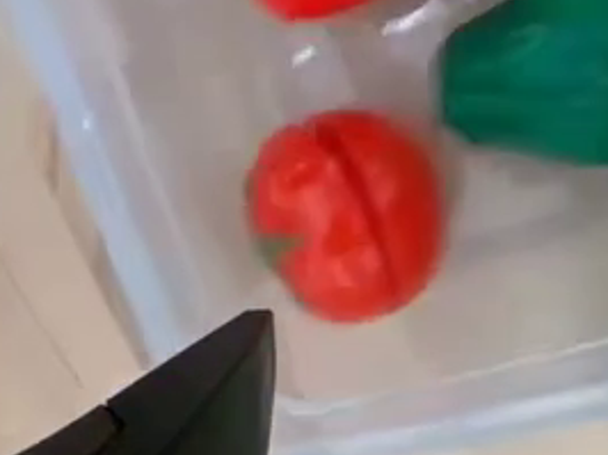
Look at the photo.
Which side of the image would the red tomato located at x=346, y=213 move toward on its way to the green pepper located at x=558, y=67, the left or the right?
Answer:
right
Which way does the red tomato located at x=346, y=213 have to go in the picture to reach the green pepper? Up or down?
Answer:
up
Is the width of the red tomato located at x=346, y=213 shorter than 8.2 cm? Write 1 for yes and 0 for no.
Answer:
1
